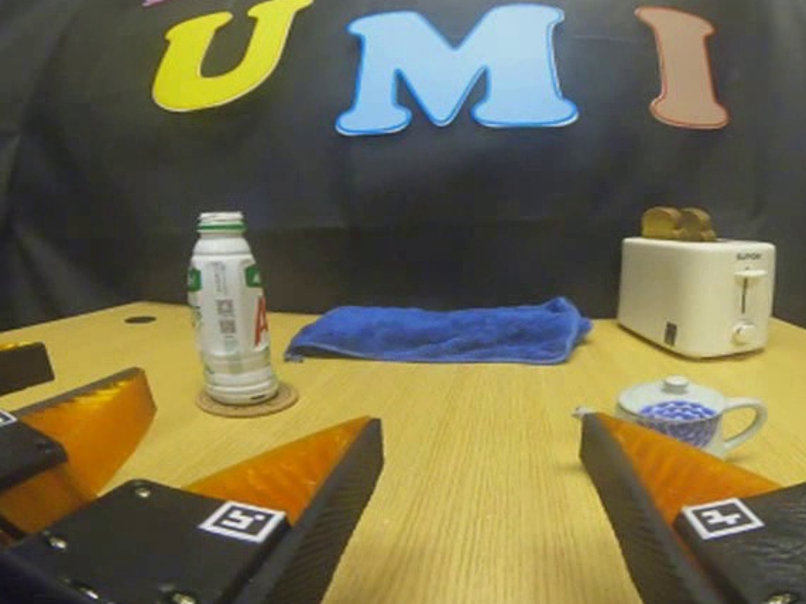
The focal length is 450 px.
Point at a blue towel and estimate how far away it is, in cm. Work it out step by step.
Position in the image: (373, 332)
Endpoints: (301, 330), (587, 330)
Size in pixels = 587 - 301 = 286 px
True size ~ 35.7 cm
Depth = focal length * true size / size in pixels = 450 * 35.7 / 286 = 56.2 cm
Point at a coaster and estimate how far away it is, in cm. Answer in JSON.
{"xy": [285, 400], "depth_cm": 36.6}
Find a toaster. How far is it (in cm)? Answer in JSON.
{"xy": [693, 308], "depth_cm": 45.4}
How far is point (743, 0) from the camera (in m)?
0.667
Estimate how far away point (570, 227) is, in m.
0.682
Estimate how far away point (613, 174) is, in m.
0.670
